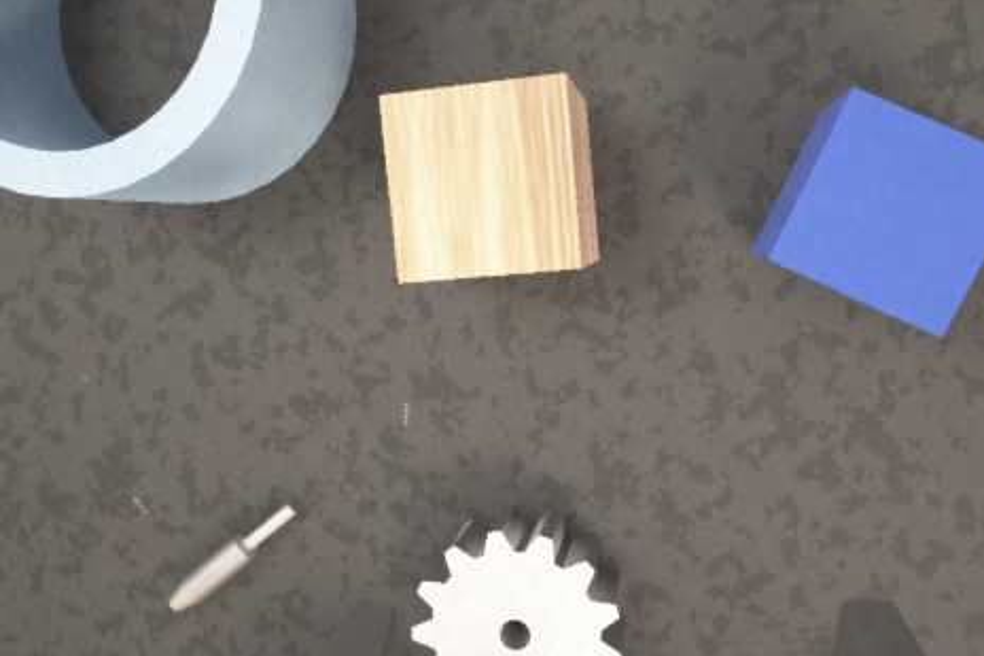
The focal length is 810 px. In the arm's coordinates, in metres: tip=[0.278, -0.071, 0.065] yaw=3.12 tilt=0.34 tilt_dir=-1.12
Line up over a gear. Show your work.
Gear: pixel (526, 593)
Where the gripper would land: (641, 456)
Offset right in the picture ≈ -0.026 m
Offset up in the picture ≈ -0.029 m
Picture right, in the arm's axes = (cos(yaw), sin(yaw)) = (cos(3.12), sin(3.12)) = (-1.000, 0.022)
Picture up, in the arm's axes = (-sin(yaw), cos(yaw)) = (-0.022, -1.000)
Move = offset right × picture right + offset up × picture up = -0.026 × (-1.000, 0.022) + (-0.029) × (-0.022, -1.000) = (0.027, 0.028) m
New position = tip + move = (0.278, -0.071) + (0.027, 0.028) = (0.305, -0.043) m
Distance to move = √(0.027² + 0.028²) = 0.039 m
Already lined up (within 0.02 m)? 0.039 ≥ 0.02, so no
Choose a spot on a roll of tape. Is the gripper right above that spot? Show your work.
Roll of tape: pixel (236, 83)
Where the gripper would land: (641, 456)
Offset right in the picture ≈ -0.080 m
Offset up in the picture ≈ 0.088 m
Picture right, in the arm's axes = (cos(yaw), sin(yaw)) = (cos(3.12), sin(3.12)) = (-1.000, 0.022)
Picture up, in the arm's axes = (-sin(yaw), cos(yaw)) = (-0.022, -1.000)
Move = offset right × picture right + offset up × picture up = -0.080 × (-1.000, 0.022) + 0.088 × (-0.022, -1.000) = (0.078, -0.090) m
New position = tip + move = (0.278, -0.071) + (0.078, -0.090) = (0.356, -0.161) m
Distance to move = √(0.078² + (-0.090)²) = 0.119 m
Lined up (within 0.02 m)? 0.119 ≥ 0.02, so no
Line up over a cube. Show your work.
Cube: pixel (490, 179)
Where the gripper would land: (641, 456)
Offset right in the picture ≈ -0.030 m
Offset up in the picture ≈ 0.069 m
Picture right, in the arm's axes = (cos(yaw), sin(yaw)) = (cos(3.12), sin(3.12)) = (-1.000, 0.022)
Picture up, in the arm's axes = (-sin(yaw), cos(yaw)) = (-0.022, -1.000)
Move = offset right × picture right + offset up × picture up = -0.030 × (-1.000, 0.022) + 0.069 × (-0.022, -1.000) = (0.028, -0.070) m
New position = tip + move = (0.278, -0.071) + (0.028, -0.070) = (0.306, -0.141) m
Distance to move = √(0.028² + (-0.070)²) = 0.075 m
Already lined up (within 0.02 m)? 0.075 ≥ 0.02, so no
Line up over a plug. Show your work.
Plug: pixel (227, 561)
Where the gripper would land: (641, 456)
Offset right in the picture ≈ -0.111 m
Offset up in the picture ≈ -0.030 m
Picture right, in the arm's axes = (cos(yaw), sin(yaw)) = (cos(3.12), sin(3.12)) = (-1.000, 0.022)
Picture up, in the arm's axes = (-sin(yaw), cos(yaw)) = (-0.022, -1.000)
Move = offset right × picture right + offset up × picture up = -0.111 × (-1.000, 0.022) + (-0.030) × (-0.022, -1.000) = (0.112, 0.028) m
New position = tip + move = (0.278, -0.071) + (0.112, 0.028) = (0.390, -0.043) m
Distance to move = √(0.112² + 0.028²) = 0.115 m
Already lined up (within 0.02 m)? 0.115 ≥ 0.02, so no
